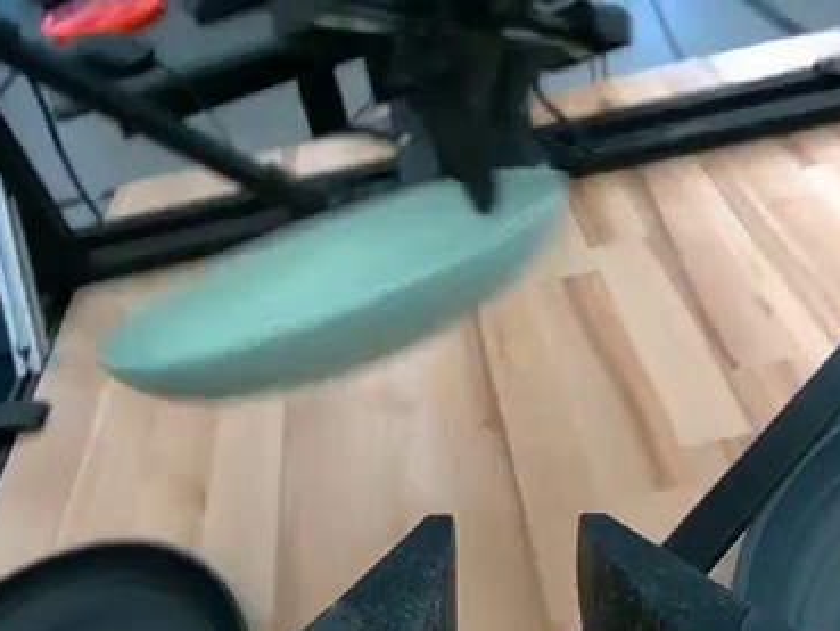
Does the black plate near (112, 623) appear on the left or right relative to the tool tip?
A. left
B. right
A.
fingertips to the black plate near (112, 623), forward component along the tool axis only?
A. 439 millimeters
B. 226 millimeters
B.
